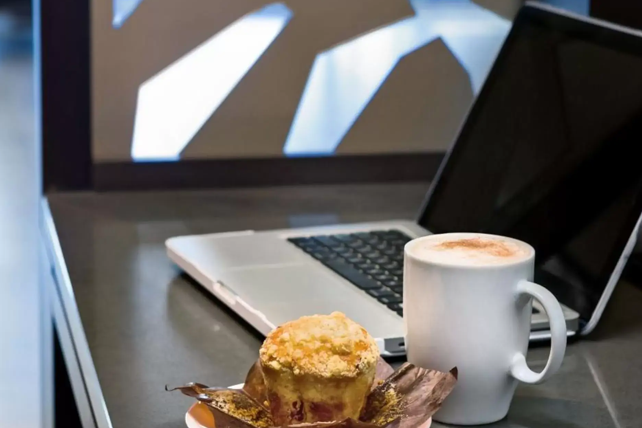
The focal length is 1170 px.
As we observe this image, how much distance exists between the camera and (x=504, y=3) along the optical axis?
150cm

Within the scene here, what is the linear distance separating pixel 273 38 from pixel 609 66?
0.50 m

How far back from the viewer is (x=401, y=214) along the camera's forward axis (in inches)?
53.3

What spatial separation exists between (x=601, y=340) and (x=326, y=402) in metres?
0.34

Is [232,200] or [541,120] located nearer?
[541,120]

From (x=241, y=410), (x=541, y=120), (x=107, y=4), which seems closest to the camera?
(x=241, y=410)

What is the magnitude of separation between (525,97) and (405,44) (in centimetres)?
35

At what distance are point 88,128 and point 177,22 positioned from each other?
0.55 feet

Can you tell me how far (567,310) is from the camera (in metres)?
0.94

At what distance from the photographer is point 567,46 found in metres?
1.13

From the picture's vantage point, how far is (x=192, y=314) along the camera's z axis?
0.99m

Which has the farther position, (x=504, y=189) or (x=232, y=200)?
(x=232, y=200)

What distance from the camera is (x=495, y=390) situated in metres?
0.76

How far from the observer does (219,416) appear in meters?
0.70

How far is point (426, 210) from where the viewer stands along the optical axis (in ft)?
4.03

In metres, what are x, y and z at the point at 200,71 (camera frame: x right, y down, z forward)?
(-0.15, -0.17, 1.43)

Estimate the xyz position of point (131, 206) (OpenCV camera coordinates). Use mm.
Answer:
(-221, -9, 1373)

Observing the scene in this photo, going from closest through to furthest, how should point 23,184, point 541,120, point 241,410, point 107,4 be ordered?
1. point 241,410
2. point 541,120
3. point 107,4
4. point 23,184

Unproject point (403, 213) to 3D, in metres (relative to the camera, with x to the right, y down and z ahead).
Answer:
(0.10, 0.00, 1.36)

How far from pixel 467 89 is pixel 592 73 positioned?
16.9 inches

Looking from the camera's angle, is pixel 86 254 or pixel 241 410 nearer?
pixel 241 410

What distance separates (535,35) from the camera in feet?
3.86

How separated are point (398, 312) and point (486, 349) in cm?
20
